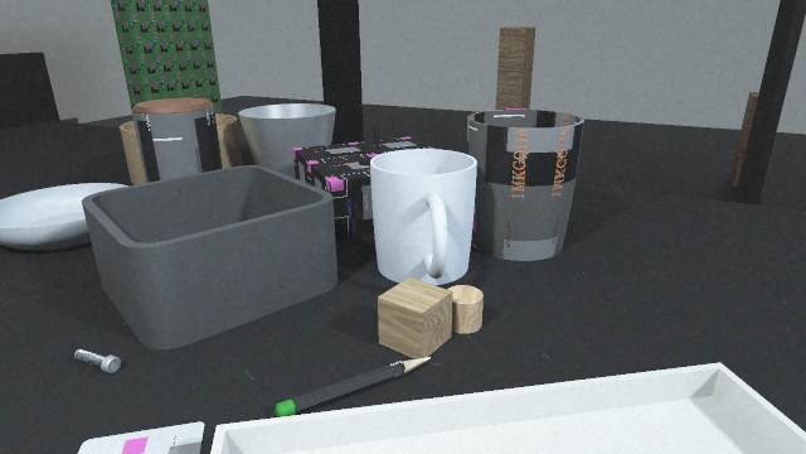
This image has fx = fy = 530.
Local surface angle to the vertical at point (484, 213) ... 4 degrees
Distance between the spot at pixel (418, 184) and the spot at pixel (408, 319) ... 10.0 centimetres
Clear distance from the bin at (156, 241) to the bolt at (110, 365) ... 2.0 centimetres
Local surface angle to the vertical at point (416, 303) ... 89 degrees
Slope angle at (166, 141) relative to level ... 90 degrees
